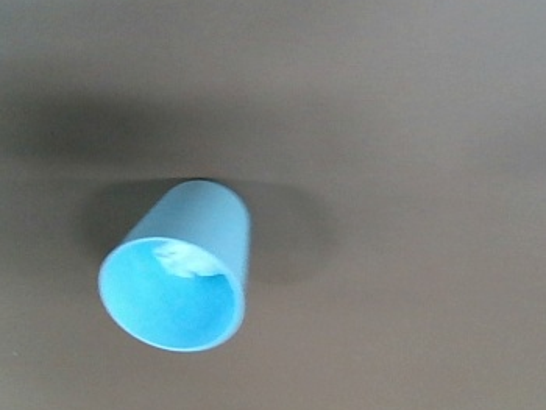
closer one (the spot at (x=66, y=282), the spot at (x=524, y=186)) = spot at (x=524, y=186)
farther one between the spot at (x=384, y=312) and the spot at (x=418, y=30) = spot at (x=384, y=312)
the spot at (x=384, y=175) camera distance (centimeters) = 35.8
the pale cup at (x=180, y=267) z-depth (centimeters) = 36.6
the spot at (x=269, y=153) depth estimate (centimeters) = 36.2
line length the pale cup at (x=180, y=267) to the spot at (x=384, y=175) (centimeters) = 13.4
